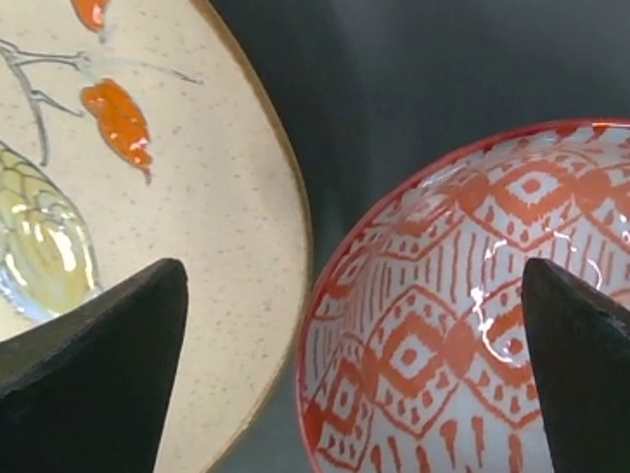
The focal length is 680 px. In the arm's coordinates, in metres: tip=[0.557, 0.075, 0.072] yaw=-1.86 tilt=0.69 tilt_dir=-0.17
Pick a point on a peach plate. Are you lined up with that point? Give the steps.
Peach plate: at (23, 106)
Spot straight below the gripper: (353, 272)
Offset right in the picture ≈ -0.093 m
Offset up in the picture ≈ 0.032 m
Picture right, in the arm's axes = (cos(yaw), sin(yaw)) = (cos(-1.86), sin(-1.86)) = (-0.285, -0.958)
Picture up, in the arm's axes = (-sin(yaw), cos(yaw)) = (0.958, -0.285)
Move = offset right * picture right + offset up * picture up = -0.093 * (-0.285, -0.958) + 0.032 * (0.958, -0.285) = (0.057, 0.080) m
Goal = tip + move = (0.557, 0.075) + (0.057, 0.080) = (0.614, 0.155) m
Length of the move = sqrt(0.057^2 + 0.080^2) = 0.098 m
Lined up (within 0.02 m)? 0.098 >= 0.02, so no
